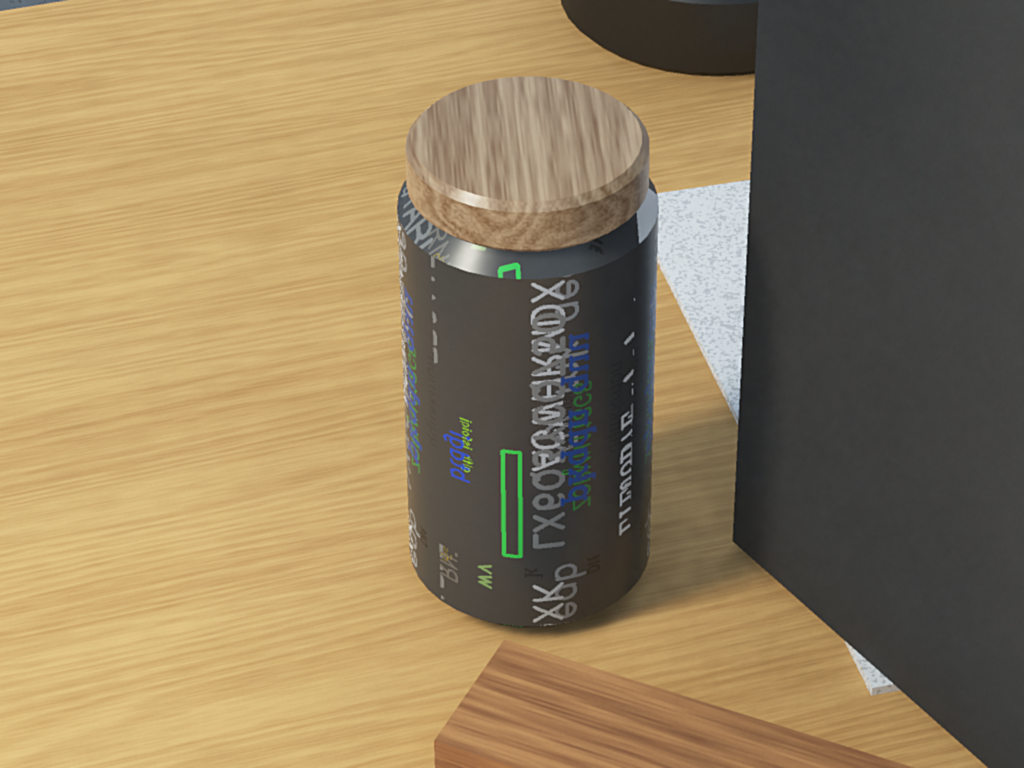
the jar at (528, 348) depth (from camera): 75.6 cm.
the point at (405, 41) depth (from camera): 106.6 cm.
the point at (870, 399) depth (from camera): 76.0 cm.
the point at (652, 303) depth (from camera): 77.7 cm.
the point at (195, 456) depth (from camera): 88.2 cm.
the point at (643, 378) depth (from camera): 78.5 cm.
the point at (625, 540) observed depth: 81.1 cm.
